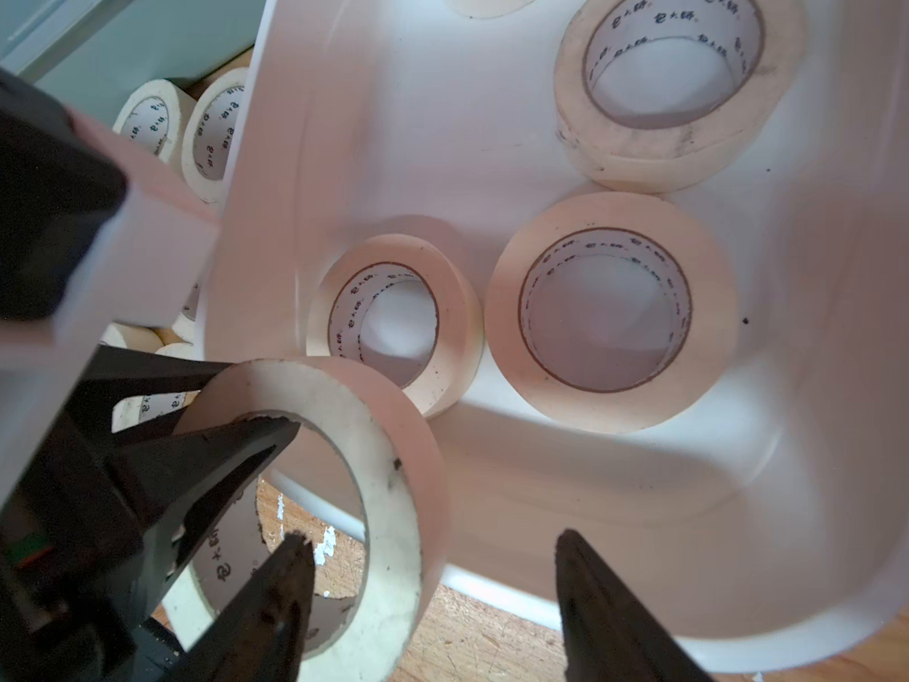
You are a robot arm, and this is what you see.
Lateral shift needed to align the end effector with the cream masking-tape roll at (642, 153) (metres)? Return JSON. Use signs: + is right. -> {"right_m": 0.100}
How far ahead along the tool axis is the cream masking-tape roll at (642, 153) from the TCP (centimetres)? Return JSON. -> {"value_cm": 14.0}
